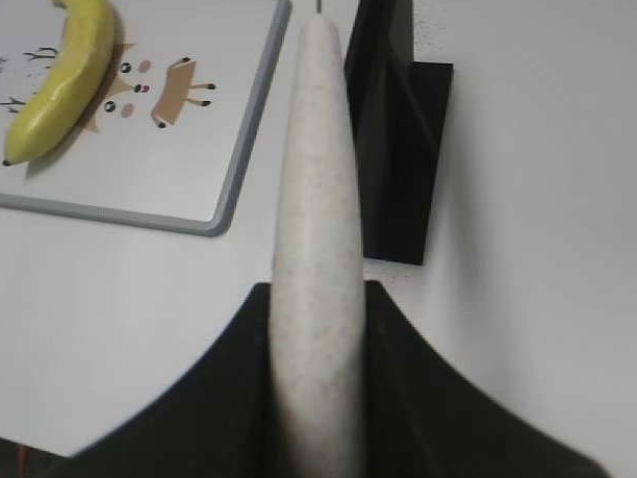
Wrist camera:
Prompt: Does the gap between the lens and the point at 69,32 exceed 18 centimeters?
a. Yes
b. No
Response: a. Yes

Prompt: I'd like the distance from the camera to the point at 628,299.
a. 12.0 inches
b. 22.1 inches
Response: a. 12.0 inches

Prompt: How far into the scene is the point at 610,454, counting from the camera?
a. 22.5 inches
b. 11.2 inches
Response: b. 11.2 inches

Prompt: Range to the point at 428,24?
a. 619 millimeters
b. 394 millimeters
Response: b. 394 millimeters

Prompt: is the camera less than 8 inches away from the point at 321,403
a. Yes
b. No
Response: a. Yes

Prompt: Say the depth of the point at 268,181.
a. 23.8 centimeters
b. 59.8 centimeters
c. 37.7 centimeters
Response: c. 37.7 centimeters

